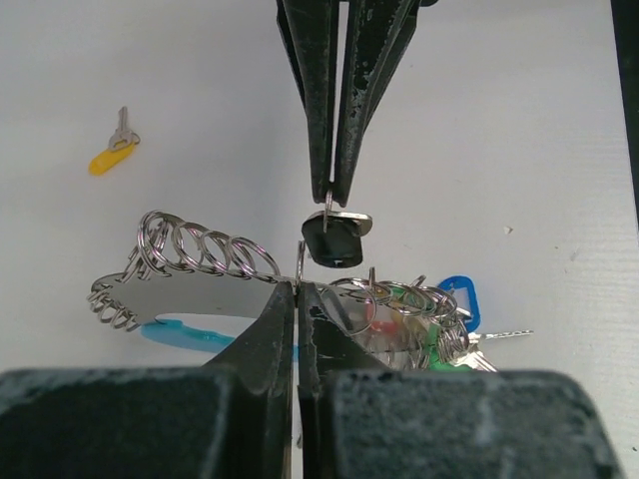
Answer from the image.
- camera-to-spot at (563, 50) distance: 314 millimetres
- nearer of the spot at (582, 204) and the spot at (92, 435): the spot at (92, 435)
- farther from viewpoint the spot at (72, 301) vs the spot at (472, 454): the spot at (72, 301)
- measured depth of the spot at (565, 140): 287 millimetres
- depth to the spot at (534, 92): 306 millimetres
